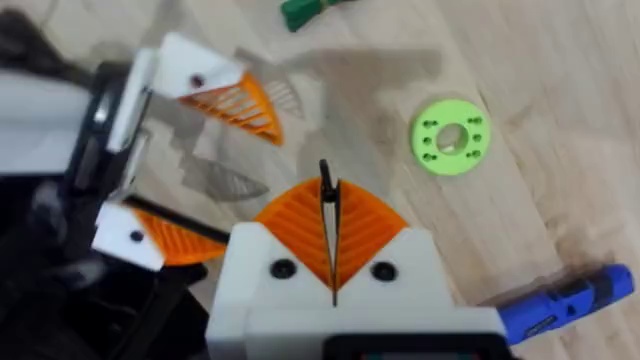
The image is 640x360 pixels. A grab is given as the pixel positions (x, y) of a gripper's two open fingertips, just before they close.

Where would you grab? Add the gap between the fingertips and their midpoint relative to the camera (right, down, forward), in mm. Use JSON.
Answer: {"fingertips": [[422, 174], [446, 136]], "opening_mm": 53, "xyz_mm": [131, -22, 440]}

